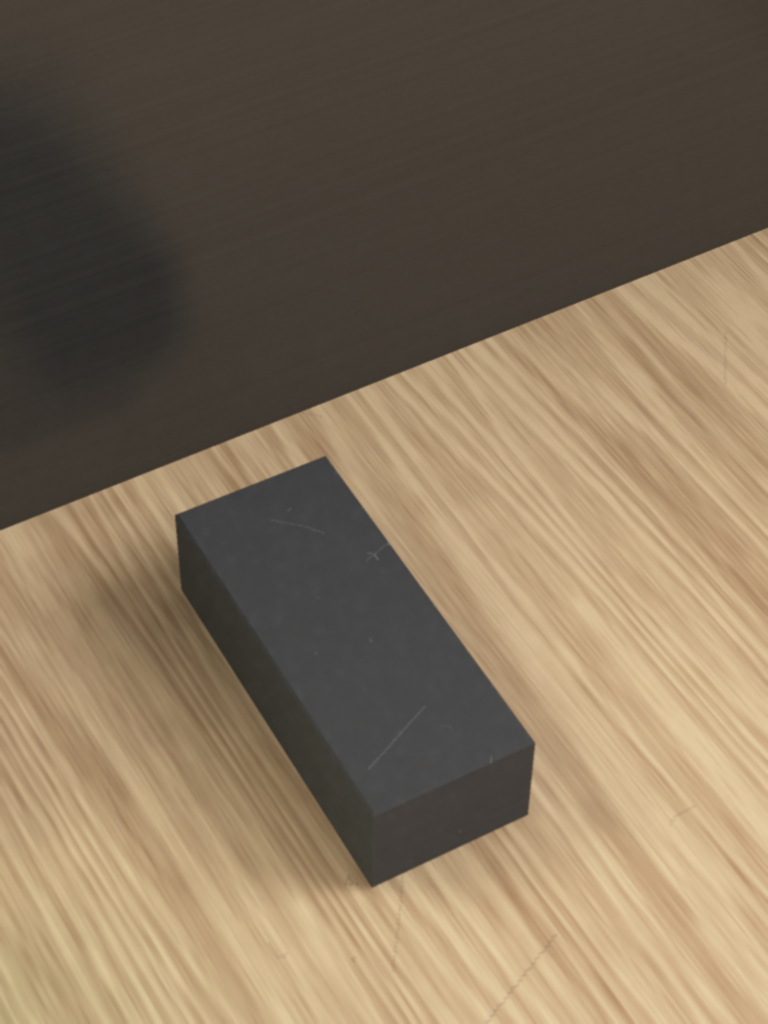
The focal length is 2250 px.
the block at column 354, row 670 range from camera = 18.9 inches
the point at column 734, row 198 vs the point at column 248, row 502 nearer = the point at column 248, row 502
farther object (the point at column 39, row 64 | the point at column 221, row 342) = the point at column 221, row 342
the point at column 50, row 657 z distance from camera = 20.4 inches
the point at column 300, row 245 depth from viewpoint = 20.9 inches
